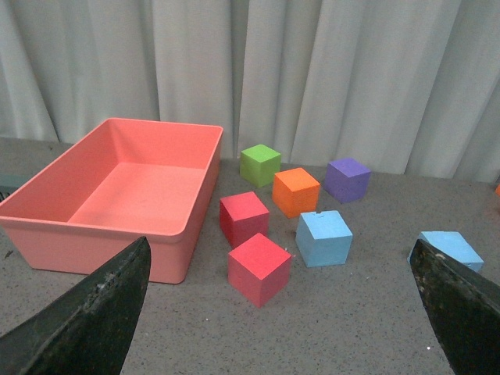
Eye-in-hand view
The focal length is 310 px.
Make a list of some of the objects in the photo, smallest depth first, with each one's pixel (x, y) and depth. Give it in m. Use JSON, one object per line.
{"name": "red cube", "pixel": [258, 268], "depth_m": 0.385}
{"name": "light blue cube", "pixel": [323, 238], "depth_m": 0.436}
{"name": "light blue cube", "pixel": [452, 244], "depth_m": 0.439}
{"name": "red cube", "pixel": [243, 216], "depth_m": 0.466}
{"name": "orange cube", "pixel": [295, 191], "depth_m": 0.534}
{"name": "purple cube", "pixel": [347, 180], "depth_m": 0.587}
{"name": "gray curtain", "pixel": [410, 87], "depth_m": 0.605}
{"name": "green cube", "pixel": [259, 163], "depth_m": 0.617}
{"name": "pink plastic bin", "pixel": [126, 180], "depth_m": 0.638}

